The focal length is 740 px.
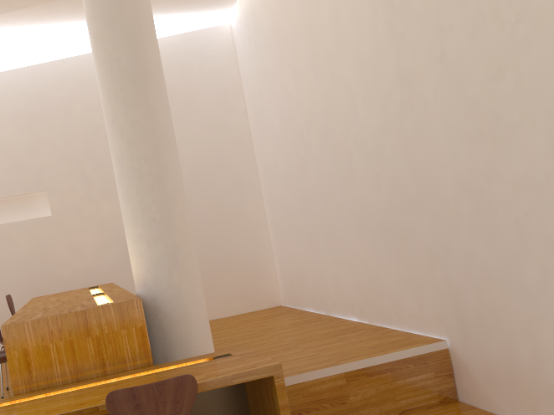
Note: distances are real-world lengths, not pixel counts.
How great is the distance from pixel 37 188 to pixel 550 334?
5.46 meters

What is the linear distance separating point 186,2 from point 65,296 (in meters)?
3.24

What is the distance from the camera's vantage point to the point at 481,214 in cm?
396

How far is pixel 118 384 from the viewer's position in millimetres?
3655

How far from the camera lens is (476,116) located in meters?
3.85

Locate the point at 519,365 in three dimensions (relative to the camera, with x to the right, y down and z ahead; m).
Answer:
(1.24, 0.81, 3.84)

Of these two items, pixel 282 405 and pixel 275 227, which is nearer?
pixel 282 405

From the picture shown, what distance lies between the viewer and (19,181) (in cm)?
742

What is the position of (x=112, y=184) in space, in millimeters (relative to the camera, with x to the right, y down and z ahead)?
(-1713, -239, 7670)

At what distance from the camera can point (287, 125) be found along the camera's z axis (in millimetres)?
6841

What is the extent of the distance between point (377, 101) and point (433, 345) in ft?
5.29

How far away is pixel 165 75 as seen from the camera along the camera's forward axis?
7898 mm

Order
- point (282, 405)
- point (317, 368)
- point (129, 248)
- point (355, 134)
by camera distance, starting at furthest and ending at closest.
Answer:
point (355, 134) → point (129, 248) → point (317, 368) → point (282, 405)

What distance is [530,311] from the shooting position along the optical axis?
3.67 metres

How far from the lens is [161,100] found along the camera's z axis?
4.67 m

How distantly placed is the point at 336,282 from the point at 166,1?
323 centimetres

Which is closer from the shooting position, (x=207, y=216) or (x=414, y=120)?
(x=414, y=120)

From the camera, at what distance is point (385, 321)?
5.42 meters

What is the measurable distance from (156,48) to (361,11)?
136 cm

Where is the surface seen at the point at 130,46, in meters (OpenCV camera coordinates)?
(-0.91, -0.99, 4.59)

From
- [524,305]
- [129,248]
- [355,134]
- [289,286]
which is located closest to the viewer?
[524,305]

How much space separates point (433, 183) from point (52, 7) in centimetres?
416
